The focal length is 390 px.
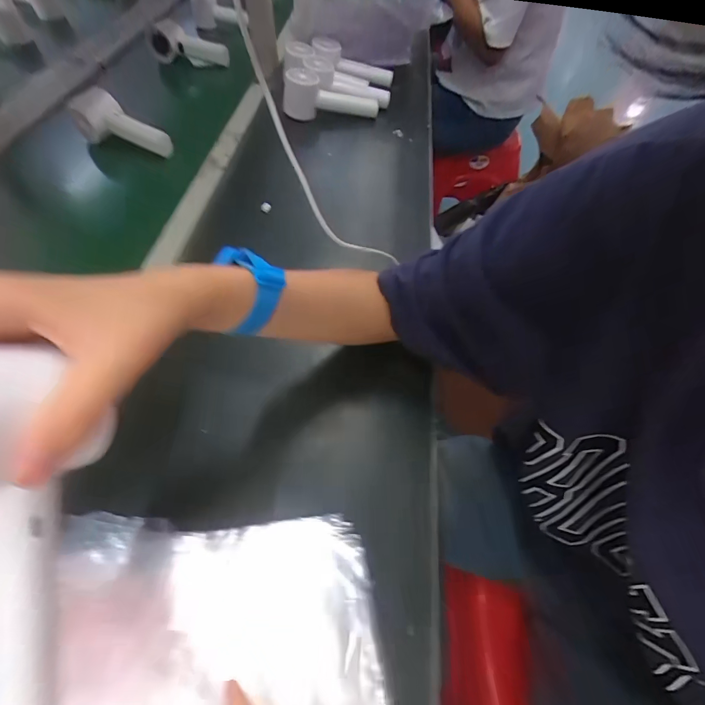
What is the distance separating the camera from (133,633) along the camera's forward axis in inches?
10.33

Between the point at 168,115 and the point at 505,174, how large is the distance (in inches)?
36.66

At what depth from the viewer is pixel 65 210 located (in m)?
0.930

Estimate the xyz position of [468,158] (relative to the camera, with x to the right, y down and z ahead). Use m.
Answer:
(0.345, -0.577, 1.167)

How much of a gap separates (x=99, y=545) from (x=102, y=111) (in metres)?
0.586

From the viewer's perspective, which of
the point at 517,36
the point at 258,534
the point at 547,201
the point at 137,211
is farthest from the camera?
the point at 517,36

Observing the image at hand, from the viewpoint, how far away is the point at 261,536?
309mm

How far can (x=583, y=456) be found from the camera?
292 mm

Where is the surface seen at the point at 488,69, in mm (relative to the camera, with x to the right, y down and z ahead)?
(321, -666, 924)

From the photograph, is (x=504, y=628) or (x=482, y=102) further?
(x=482, y=102)

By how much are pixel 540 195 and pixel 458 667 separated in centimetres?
62.3

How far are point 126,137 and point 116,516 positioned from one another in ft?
1.816

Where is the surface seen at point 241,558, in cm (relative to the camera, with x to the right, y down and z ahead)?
(-8.6, 15.8, 30.2)

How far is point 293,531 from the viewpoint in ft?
1.022

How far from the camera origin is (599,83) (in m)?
1.083

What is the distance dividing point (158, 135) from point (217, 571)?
0.582m

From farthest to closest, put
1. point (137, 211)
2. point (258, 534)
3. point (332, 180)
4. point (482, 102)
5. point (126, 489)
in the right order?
1. point (482, 102)
2. point (137, 211)
3. point (332, 180)
4. point (126, 489)
5. point (258, 534)

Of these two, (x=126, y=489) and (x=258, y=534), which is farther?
(x=126, y=489)

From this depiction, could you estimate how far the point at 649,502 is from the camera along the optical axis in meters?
0.218

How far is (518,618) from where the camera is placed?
45.9 cm

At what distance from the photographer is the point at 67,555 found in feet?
0.937

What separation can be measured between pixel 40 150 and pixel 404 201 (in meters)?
0.722

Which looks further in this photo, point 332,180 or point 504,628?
point 332,180
